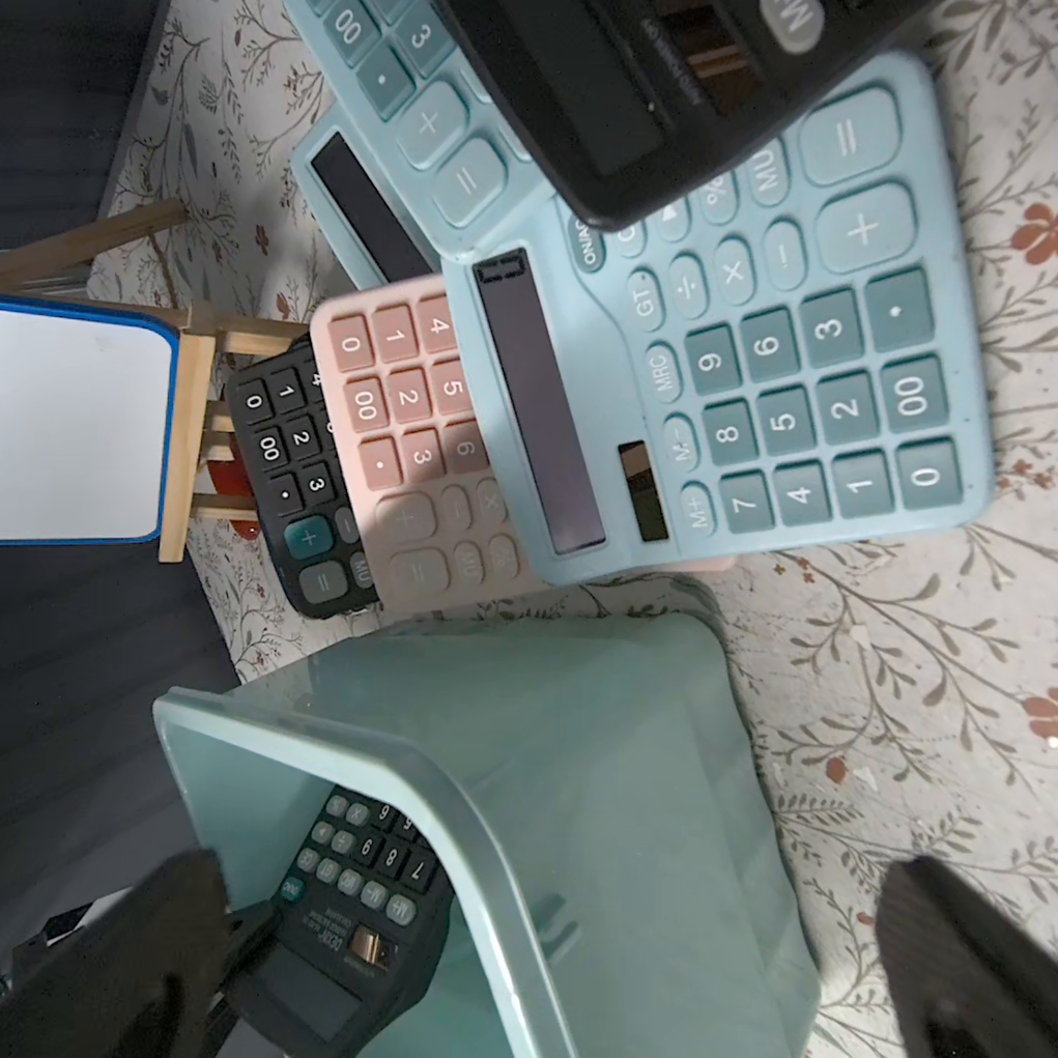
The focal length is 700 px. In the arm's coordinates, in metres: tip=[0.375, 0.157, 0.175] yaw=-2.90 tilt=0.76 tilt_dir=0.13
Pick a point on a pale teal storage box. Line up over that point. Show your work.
Pale teal storage box: pixel (564, 747)
Going straight down, the gripper lands at: (935, 526)
Error right in the image ≈ -0.062 m
Error up in the image ≈ -0.057 m
Image right, in the arm's axes = (cos(yaw), sin(yaw)) = (cos(-2.90), sin(-2.90)) = (-0.971, -0.239)
Image up, in the arm's axes = (-sin(yaw), cos(yaw)) = (0.239, -0.971)
Move = error right × image right + error up × image up = -0.062 × (-0.971, -0.239) + (-0.057) × (0.239, -0.971) = (0.047, 0.070) m
New position = tip + move = (0.375, 0.157) + (0.047, 0.070) = (0.422, 0.227) m
Length of the move = √(0.047² + 0.070²) = 0.084 m
Lined up to begin with (within 0.02 m)? 0.084 ≥ 0.02, so no
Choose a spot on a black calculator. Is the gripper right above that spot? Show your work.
Black calculator: pixel (347, 917)
Going straight down, the gripper lands at: (935, 526)
Error right in the image ≈ -0.191 m
Error up in the image ≈ -0.222 m
Image right, in the arm's axes = (cos(yaw), sin(yaw)) = (cos(-2.90), sin(-2.90)) = (-0.971, -0.239)
Image up, in the arm's axes = (-sin(yaw), cos(yaw)) = (0.239, -0.971)
Move = error right × image right + error up × image up = -0.191 × (-0.971, -0.239) + (-0.222) × (0.239, -0.971) = (0.132, 0.261) m
New position = tip + move = (0.375, 0.157) + (0.132, 0.261) = (0.507, 0.418) m
Length of the move = √(0.132² + 0.261²) = 0.292 m
Lined up (within 0.02 m)? 0.292 ≥ 0.02, so no
